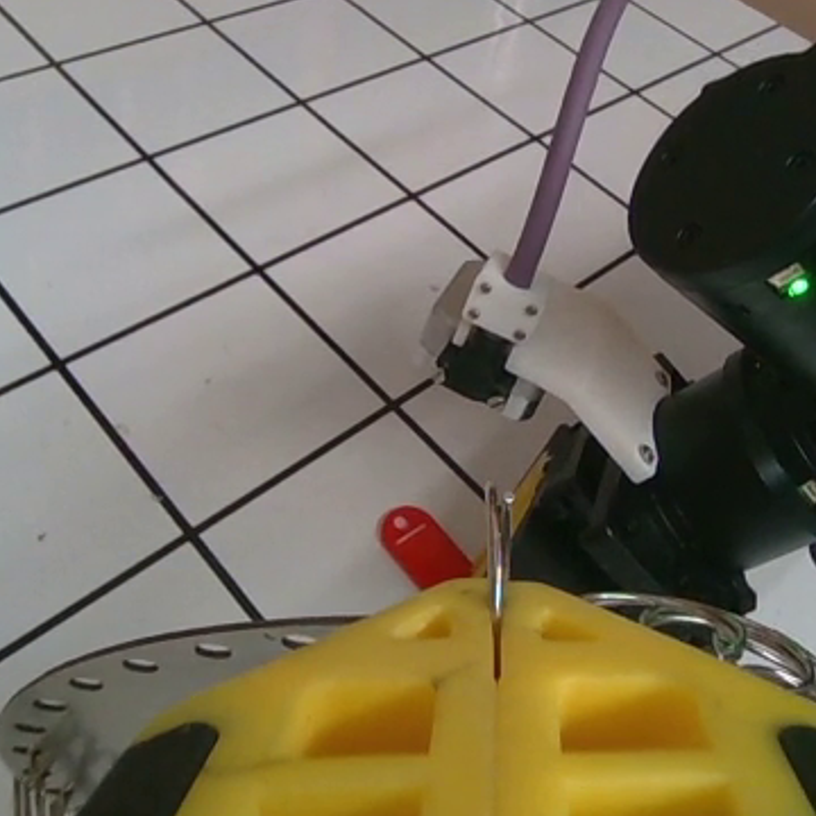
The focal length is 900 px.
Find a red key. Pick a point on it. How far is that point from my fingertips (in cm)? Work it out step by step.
Where the fingertips would meet: at (489, 628), depth ≈ 9.4 cm
Red key: at (413, 536), depth ≈ 34.6 cm
Forward = object depth - fingertip depth = 34.6 - 9.4 = 25.2 cm
Right of the fingertips ≈ -2.6 cm
Down from the fingertips ≈ 5.6 cm
Total distance = √(forward² + right² + down²) = √(25.2² + (-2.6)² + 5.6²) = 25.9 cm
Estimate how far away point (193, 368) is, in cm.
38.3
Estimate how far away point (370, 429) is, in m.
0.378
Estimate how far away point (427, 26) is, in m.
0.613
